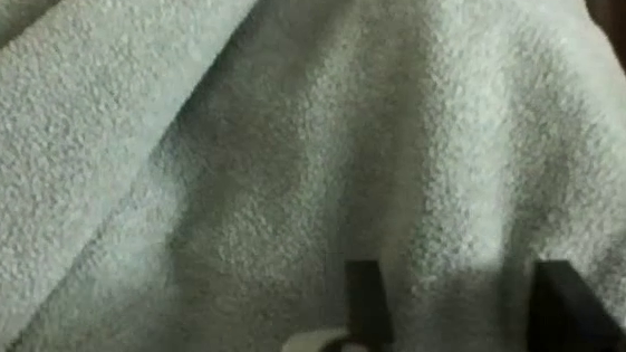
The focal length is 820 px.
**What's the depth to the surface at column 587, row 178 (cm)? Number only.**
17.4

**From this vantage point, how far off is the surface at column 285, row 206 (cm)? Number only.**
18.5

**Quick sanity check: the surface at column 354, row 92 more than 30 centimetres out from the camera? Return a boolean.**
False

**Q: distance between the surface at column 347, row 67 and the surface at column 587, row 178 (cm)? Number only.**
5.8

